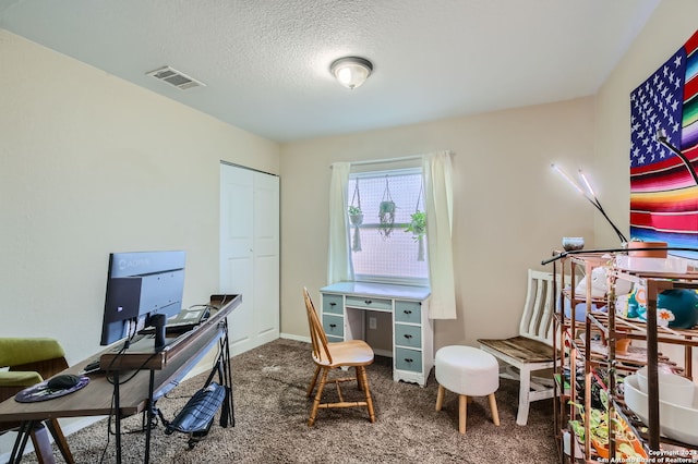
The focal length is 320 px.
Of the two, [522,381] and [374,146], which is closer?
[522,381]

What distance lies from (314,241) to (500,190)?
206cm

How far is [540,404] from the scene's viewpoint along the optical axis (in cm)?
238

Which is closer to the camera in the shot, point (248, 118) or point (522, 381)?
point (522, 381)

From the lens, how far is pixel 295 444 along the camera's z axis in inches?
75.8

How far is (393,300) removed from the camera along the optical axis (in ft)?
9.20

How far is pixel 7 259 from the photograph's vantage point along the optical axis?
178cm

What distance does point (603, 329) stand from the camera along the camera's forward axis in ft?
3.53

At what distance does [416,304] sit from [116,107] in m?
2.78

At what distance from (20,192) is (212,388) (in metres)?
1.63

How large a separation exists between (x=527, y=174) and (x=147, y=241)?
3.24 meters

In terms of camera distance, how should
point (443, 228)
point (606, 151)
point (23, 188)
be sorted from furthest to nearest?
1. point (443, 228)
2. point (606, 151)
3. point (23, 188)

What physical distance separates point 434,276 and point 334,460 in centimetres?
172

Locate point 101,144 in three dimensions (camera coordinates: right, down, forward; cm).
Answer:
(-174, -62, 222)

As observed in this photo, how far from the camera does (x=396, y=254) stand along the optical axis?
3400mm

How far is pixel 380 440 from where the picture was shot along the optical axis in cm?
197

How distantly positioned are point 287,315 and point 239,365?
36.2 inches

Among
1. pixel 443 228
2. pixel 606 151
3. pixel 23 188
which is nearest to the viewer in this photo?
pixel 23 188

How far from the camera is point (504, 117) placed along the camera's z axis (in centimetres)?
287

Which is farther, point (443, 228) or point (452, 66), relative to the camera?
point (443, 228)

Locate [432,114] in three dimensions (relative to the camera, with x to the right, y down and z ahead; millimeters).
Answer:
(794, -1116, 3002)

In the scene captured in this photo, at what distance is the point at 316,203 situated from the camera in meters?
3.76

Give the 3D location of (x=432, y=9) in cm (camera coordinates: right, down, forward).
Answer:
(42, -112, 159)
